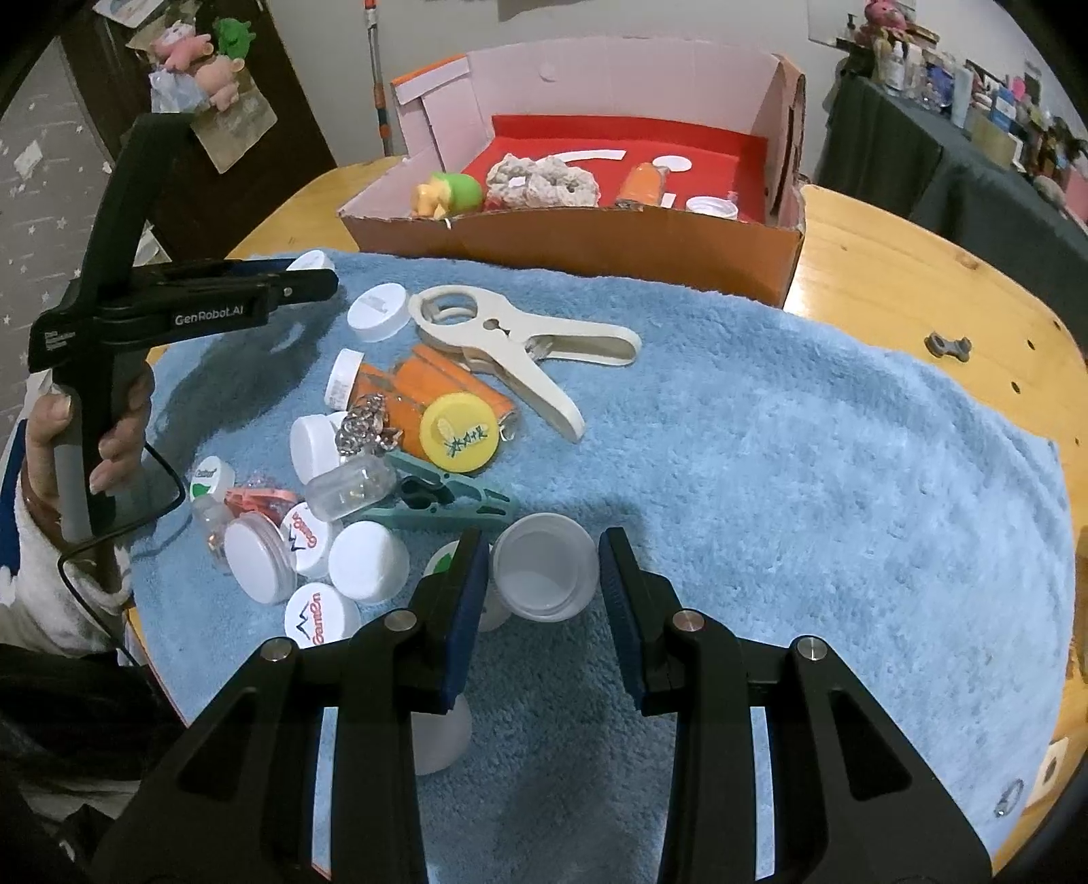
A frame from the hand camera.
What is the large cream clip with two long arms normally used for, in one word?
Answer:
Clamping
Wider than 2.3 inches? I mean the yellow lid seen at (457, 432).
Answer:
nope
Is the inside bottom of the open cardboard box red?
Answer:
Yes, it is red
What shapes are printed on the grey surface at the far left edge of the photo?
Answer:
Small white stars
How far back from the lens is the yellow lid seen at (457, 432)?
Answer:
5.8 inches
How far is the cream clip seen at (517, 347) from me, looking through this camera?
Answer:
6.7 inches
